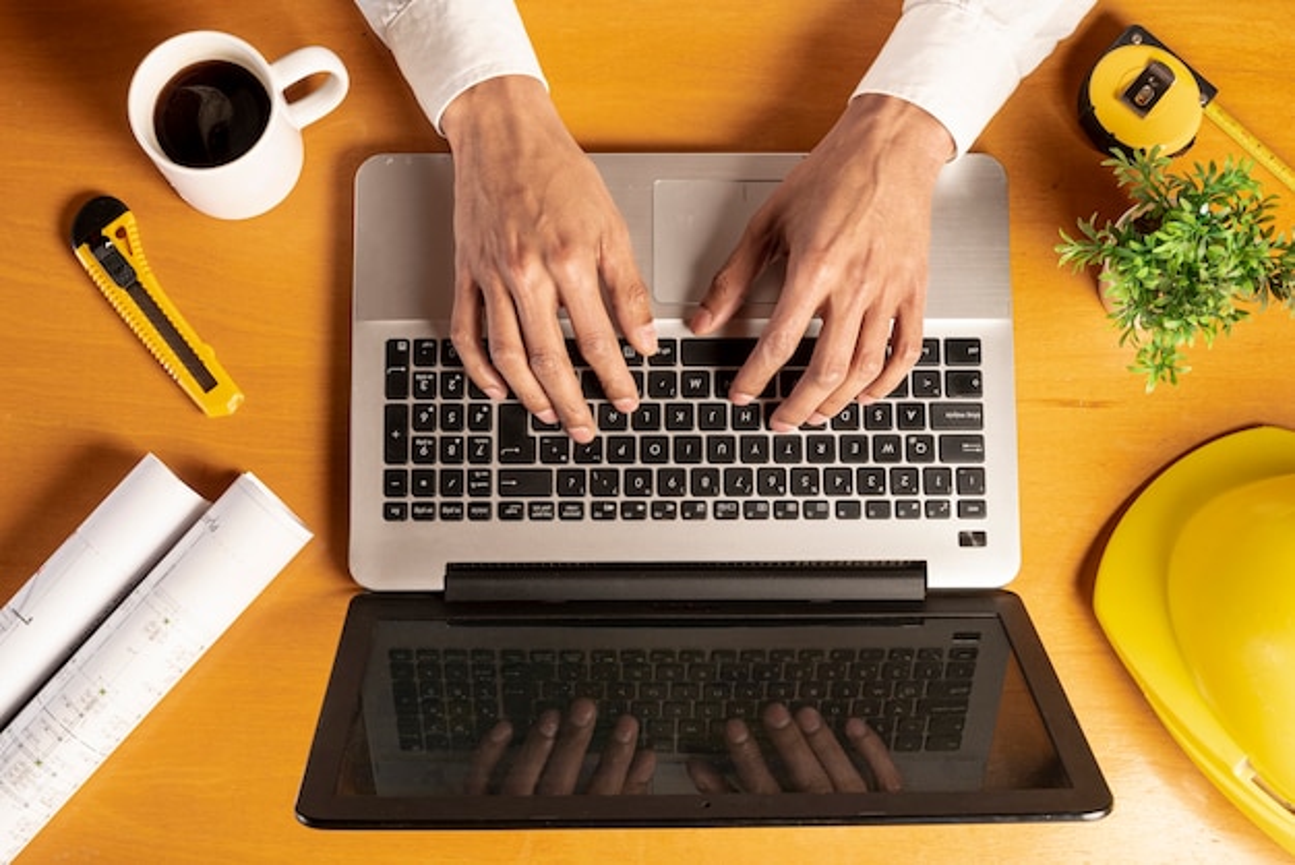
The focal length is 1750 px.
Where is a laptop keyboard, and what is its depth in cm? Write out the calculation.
Location: (681, 445)
Endpoints: (383, 445), (983, 445)
Apparent size = 983 - 383 = 600 px
Actual size ≈ 34.2 cm
Distance from the camera = focal length × actual size / apparent size = 1750 × 34.2 / 600 = 99.8 cm
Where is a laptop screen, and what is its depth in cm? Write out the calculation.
Location: (696, 717)
Endpoints: (323, 717), (1068, 717)
Apparent size = 1068 - 323 = 745 px
Actual size ≈ 38.1 cm
Distance from the camera = focal length × actual size / apparent size = 1750 × 38.1 / 745 = 89.5 cm
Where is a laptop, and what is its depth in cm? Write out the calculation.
Location: (683, 545)
Endpoints: (354, 514), (1012, 576)
Apparent size = √((1012 - 354)² + (576 - 514)²) = 661 px
Actual size ≈ 37.5 cm
Distance from the camera = focal length × actual size / apparent size = 1750 × 37.5 / 661 = 99.3 cm
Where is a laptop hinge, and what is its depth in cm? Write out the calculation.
Location: (689, 582)
Endpoints: (445, 582), (925, 582)
Apparent size = 925 - 445 = 480 px
Actual size ≈ 27.0 cm
Distance from the camera = focal length × actual size / apparent size = 1750 × 27.0 / 480 = 98.4 cm
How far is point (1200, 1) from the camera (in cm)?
105.5
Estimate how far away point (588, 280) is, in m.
0.97
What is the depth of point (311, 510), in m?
1.02
